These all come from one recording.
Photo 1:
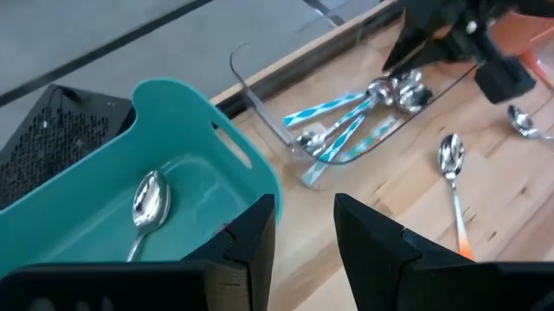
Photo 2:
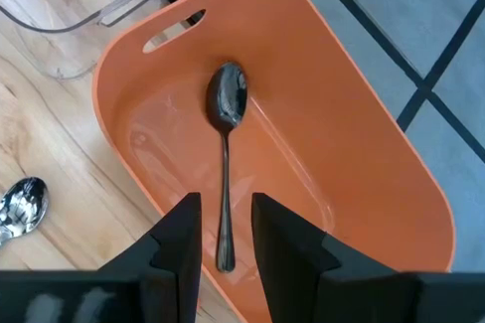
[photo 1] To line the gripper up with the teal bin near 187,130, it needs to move 11.0cm left.
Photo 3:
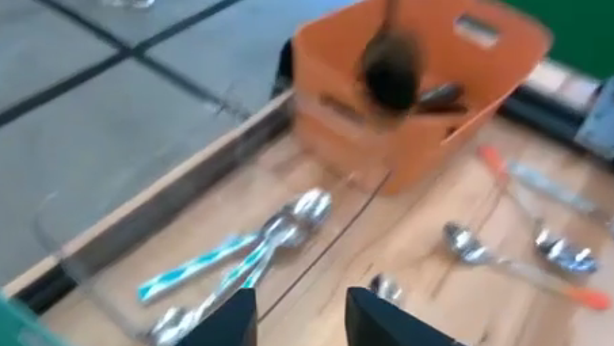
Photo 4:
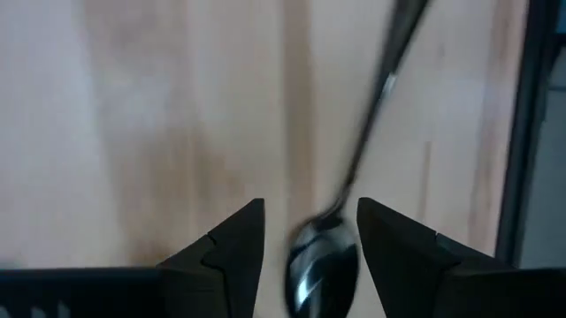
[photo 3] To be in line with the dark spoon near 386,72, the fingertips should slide 9.7cm right.
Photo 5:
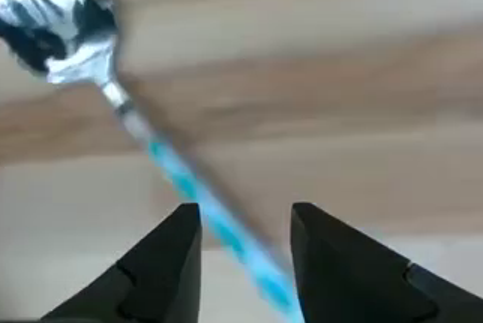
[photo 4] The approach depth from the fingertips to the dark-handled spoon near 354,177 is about 5.0cm.
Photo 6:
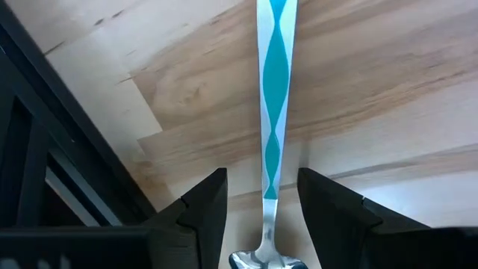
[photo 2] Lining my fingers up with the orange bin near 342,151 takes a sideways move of 12.5cm right.
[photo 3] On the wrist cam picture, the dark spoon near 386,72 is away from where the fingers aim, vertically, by 5.6cm up.
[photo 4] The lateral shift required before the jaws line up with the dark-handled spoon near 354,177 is 2.8cm right.
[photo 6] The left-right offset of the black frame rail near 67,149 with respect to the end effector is 7.9cm left.
